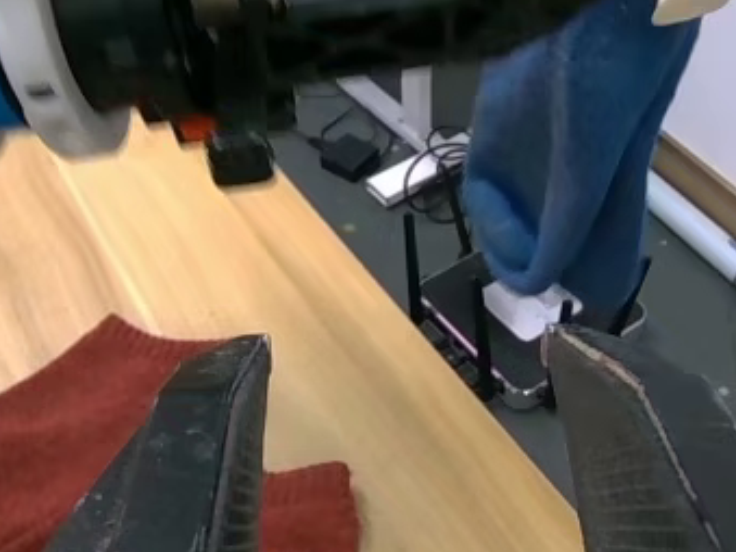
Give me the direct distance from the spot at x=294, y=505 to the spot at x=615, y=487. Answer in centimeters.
25.5
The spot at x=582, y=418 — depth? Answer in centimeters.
9.4
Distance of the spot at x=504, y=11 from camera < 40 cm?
yes
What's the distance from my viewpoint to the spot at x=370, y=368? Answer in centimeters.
37.6
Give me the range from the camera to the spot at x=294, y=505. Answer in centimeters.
32.3
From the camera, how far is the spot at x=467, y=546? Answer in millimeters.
319
